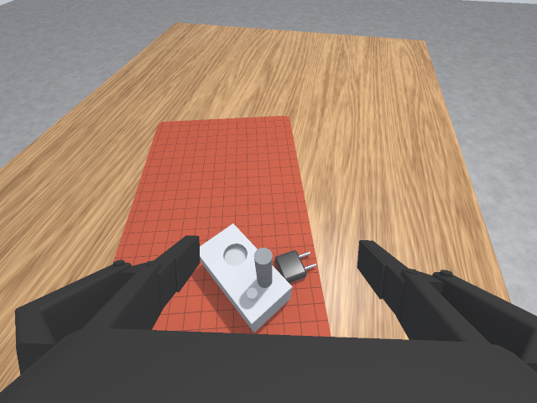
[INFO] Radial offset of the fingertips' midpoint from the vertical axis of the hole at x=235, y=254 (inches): 3
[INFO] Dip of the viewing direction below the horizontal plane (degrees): 53
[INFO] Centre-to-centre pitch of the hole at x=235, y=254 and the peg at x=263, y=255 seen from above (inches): 2
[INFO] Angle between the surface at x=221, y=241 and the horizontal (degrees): 0
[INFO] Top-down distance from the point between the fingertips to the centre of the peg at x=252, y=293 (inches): 1
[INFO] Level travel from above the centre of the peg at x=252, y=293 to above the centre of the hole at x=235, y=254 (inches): 2
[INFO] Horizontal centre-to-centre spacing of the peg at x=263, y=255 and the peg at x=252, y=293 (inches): 1
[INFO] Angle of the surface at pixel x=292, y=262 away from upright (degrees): 90
